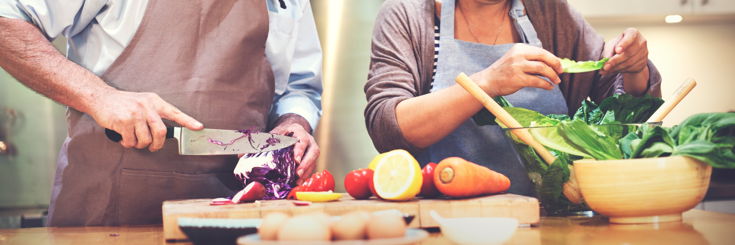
Behind the wooden salad bowl near (643, 187), at a greater camera distance, sits the spot at (138, 131), by 22 centimeters.
In the depth comparison of the chef's knife and the orange carrot, the closer one is the orange carrot.
The real-world distance between the spot at (386, 29) and the orange carrot near (467, 179) is approximately 48 centimeters.
Depth comparison of the spot at (386, 29) and the spot at (18, 44): the farther is the spot at (386, 29).
The estimated depth of the spot at (420, 124) from the camera is 104 centimeters.
The vector from the chef's knife near (220, 141) to the wooden salad bowl near (643, 187) has a length of 73 centimeters.
